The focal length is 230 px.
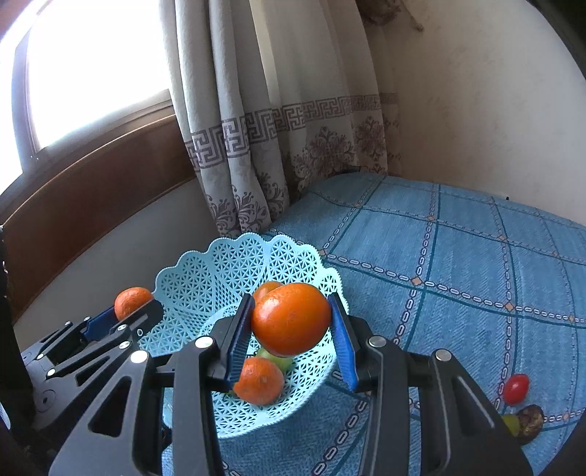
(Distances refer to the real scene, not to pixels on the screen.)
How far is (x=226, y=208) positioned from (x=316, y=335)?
0.242 m

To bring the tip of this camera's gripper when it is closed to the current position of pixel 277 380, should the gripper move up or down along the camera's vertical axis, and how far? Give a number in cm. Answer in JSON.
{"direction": "down", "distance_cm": 6.4}

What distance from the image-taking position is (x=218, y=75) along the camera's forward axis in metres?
0.201

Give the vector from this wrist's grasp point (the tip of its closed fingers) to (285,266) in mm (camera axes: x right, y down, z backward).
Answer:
(-7, -10, -120)

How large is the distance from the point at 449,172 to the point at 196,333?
44.16 inches

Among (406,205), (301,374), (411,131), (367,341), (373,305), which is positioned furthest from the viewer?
(411,131)

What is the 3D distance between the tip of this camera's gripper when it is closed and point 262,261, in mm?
139

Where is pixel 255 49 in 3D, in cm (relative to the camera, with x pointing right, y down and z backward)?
(-5.1, -27.9, -23.8)

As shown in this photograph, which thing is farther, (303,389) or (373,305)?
(373,305)

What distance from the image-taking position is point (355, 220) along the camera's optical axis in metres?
0.333

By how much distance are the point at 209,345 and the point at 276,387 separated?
96 millimetres

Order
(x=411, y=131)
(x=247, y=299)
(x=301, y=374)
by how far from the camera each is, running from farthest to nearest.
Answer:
1. (x=411, y=131)
2. (x=301, y=374)
3. (x=247, y=299)

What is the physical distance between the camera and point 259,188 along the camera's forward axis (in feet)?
1.029

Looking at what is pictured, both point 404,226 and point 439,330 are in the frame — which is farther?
point 404,226

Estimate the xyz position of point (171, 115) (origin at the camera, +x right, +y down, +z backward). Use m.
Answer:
(-0.187, -0.197, -0.277)

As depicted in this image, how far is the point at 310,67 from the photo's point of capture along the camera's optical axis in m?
0.389

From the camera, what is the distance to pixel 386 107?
2.627ft

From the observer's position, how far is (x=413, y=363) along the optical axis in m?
0.066

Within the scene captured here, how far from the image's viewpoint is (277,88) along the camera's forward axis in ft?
1.092

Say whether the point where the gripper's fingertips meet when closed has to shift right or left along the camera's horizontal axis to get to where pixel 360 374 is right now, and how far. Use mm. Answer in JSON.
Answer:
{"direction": "right", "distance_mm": 23}

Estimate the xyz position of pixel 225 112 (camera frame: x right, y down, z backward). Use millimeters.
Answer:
(-77, -152, -227)

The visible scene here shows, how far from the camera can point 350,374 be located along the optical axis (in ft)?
0.220

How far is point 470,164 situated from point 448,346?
0.991m

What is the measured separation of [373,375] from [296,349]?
4.3 centimetres

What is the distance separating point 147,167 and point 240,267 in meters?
0.208

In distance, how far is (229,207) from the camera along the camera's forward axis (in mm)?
302

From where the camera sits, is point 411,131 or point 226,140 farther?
point 411,131
